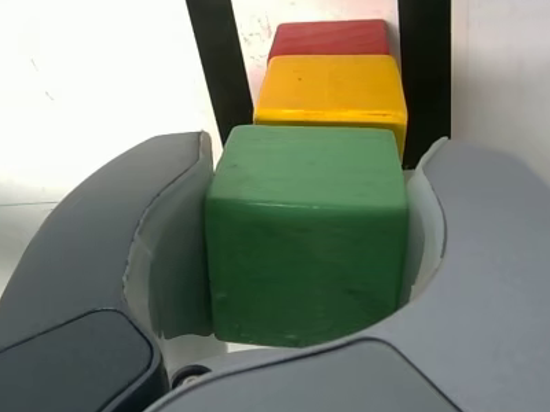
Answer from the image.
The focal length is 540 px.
If I'm looking through this camera, how far away is the green cube at (305, 242)?

about 0.105 m

What's the z-distance of pixel (143, 59) from the camera?

about 0.224 m

Find the distance between pixel (524, 103) and the camera.

about 0.219 m

Compare pixel (289, 62) with pixel (310, 304): which one is closer to the camera?

pixel (310, 304)

What's the depth of pixel (169, 19) in this frame?

about 0.213 m

Could you estimate how far pixel (106, 231) is from the camera?

about 0.087 m

What's the range from the camera to pixel (305, 13)?

about 0.206 m

